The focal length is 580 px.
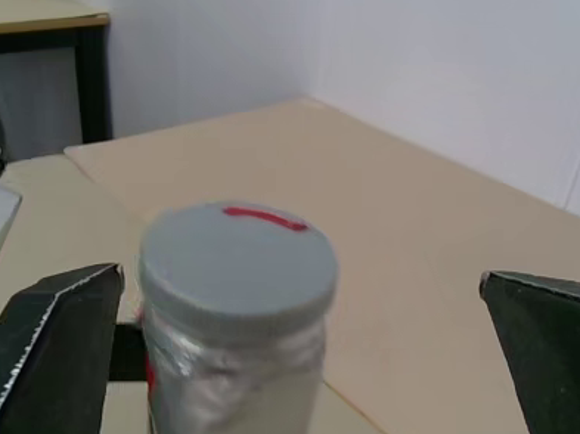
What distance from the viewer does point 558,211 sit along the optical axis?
2.180 feet

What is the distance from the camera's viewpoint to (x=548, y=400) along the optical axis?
0.275 ft

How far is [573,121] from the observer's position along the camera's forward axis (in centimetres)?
62.2

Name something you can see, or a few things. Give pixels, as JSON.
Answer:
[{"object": "lid", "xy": [239, 264]}]

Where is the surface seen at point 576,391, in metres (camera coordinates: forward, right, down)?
(0.077, 0.037, 0.023)

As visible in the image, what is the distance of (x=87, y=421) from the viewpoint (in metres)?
0.081

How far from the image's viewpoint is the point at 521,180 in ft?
2.229

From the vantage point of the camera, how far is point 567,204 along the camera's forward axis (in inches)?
25.56

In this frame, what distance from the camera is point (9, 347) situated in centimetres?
6.4

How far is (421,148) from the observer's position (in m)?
0.795

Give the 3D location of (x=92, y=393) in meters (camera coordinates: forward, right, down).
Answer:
(0.084, -0.029, 0.026)
